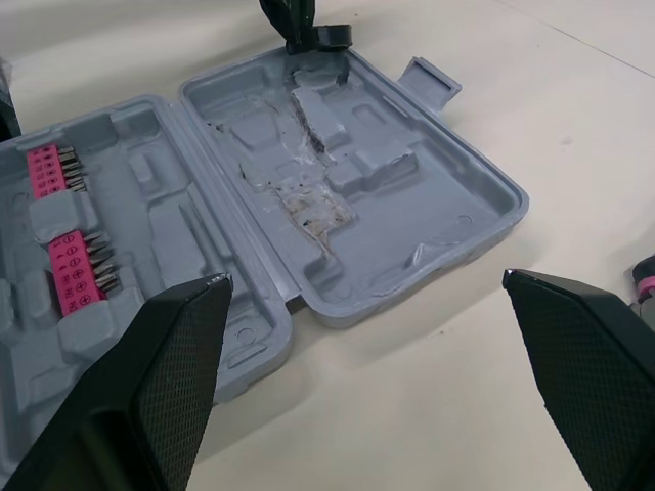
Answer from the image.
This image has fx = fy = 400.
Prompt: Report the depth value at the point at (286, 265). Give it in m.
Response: It's 0.176 metres away.

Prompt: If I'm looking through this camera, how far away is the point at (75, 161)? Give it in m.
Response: 0.234 metres or so.

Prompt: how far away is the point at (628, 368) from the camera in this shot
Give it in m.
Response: About 0.060 metres from the camera.

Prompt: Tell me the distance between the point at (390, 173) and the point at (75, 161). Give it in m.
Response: About 0.182 metres apart.

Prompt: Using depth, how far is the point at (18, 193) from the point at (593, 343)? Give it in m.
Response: Looks like 0.278 metres.

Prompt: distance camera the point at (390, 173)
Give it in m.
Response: Roughly 0.217 metres from the viewpoint.

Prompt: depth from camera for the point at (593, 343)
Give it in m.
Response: Maybe 0.068 metres.

